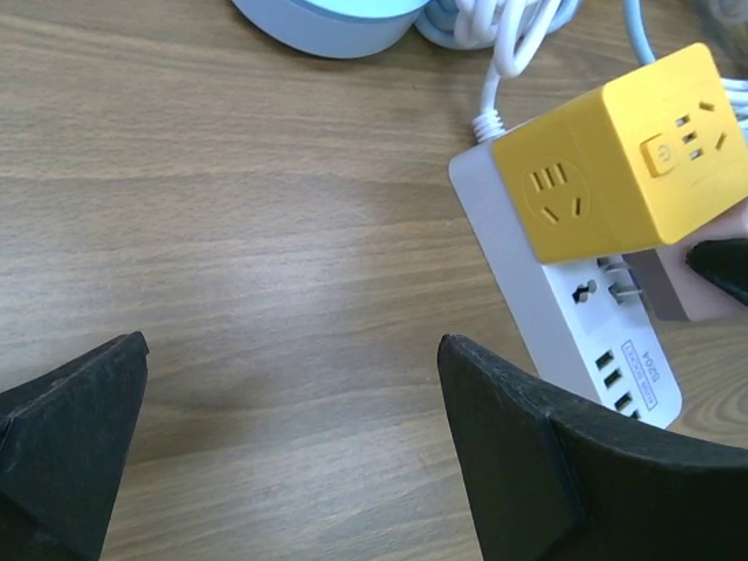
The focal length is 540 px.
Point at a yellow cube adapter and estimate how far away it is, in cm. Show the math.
Location: (640, 161)
Opposite edges: (594, 90), (663, 243)
Apparent size = √((663 − 594)² + (243 − 90)²) = 168 px
Actual size ≈ 5.6 cm
Distance = focal length × actual size / apparent size = 540 × 5.6 / 168 = 18.0 cm
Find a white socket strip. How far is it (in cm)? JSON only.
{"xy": [588, 333], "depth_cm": 23.8}
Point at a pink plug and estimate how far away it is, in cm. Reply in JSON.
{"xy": [680, 295], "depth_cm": 20.8}
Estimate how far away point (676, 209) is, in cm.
17.9
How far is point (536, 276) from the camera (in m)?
0.24
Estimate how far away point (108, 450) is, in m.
0.12
